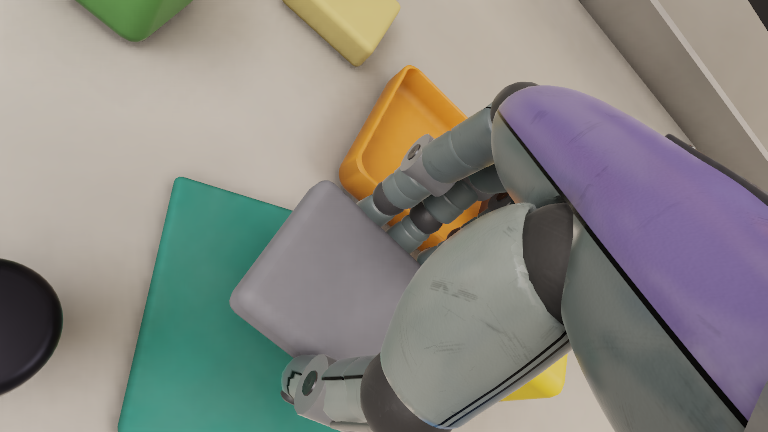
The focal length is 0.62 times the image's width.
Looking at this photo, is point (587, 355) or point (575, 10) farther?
point (575, 10)

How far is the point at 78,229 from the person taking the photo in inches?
7.00

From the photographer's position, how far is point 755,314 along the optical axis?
0.053 meters

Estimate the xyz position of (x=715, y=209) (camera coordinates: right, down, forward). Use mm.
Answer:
(44, -1, 65)

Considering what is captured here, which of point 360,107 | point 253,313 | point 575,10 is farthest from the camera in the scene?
point 575,10

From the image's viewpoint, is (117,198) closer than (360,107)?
Yes

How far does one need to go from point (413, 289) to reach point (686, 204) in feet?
0.158

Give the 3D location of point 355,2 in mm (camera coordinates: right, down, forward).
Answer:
(-17, -128, 290)

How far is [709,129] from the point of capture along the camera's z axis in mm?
666

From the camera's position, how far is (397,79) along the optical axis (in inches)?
11.40

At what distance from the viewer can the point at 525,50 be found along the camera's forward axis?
459 millimetres

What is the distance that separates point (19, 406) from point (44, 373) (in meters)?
0.011

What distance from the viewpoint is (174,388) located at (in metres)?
0.174

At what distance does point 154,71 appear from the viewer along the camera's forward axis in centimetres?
21.8

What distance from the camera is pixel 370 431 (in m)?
0.112

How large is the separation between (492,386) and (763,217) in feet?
0.162

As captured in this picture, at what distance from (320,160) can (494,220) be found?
0.183m

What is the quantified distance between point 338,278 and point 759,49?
1.386 meters

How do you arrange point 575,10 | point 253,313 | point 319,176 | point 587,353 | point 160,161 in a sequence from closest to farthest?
1. point 587,353
2. point 253,313
3. point 160,161
4. point 319,176
5. point 575,10

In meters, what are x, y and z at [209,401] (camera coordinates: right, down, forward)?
(-0.065, 0.069, 0.179)

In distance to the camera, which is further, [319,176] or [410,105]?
[410,105]

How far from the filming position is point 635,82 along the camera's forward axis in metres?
0.627

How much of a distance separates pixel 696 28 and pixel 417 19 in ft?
3.624
